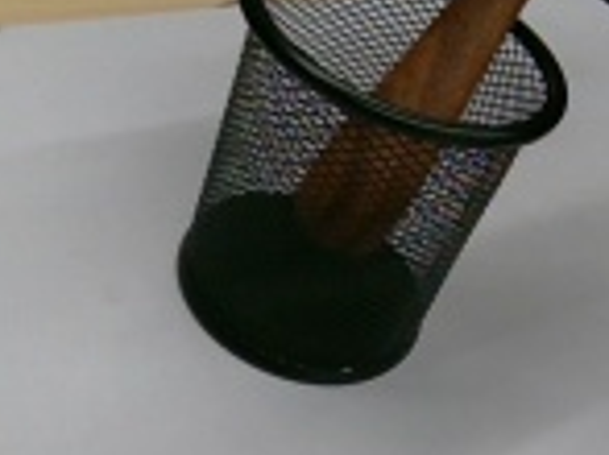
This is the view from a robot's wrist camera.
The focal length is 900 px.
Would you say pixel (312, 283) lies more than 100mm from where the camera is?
Yes
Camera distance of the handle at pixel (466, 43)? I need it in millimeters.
256mm
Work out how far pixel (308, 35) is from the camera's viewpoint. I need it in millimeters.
268mm
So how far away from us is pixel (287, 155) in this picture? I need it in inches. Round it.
9in
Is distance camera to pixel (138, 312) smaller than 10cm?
No
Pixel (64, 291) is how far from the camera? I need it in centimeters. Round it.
27cm
